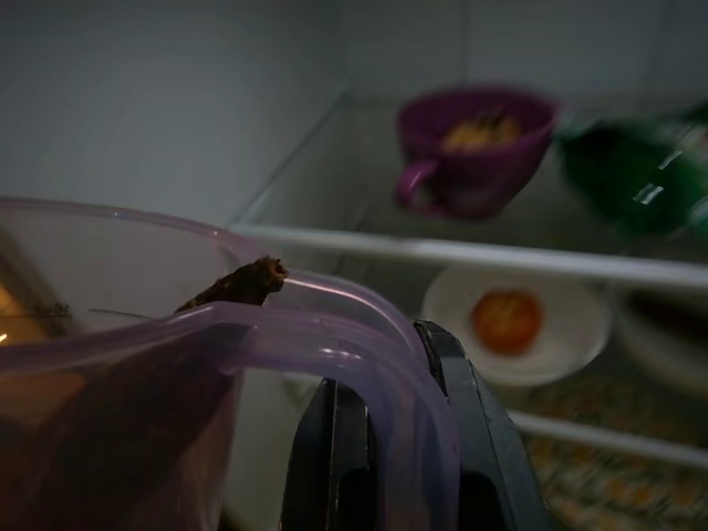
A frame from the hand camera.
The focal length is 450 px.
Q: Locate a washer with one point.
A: Not in the image
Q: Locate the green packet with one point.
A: column 642, row 166
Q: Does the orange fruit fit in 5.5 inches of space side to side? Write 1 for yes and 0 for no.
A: 1
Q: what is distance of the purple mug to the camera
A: Around 10.0 inches
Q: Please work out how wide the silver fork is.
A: Not found
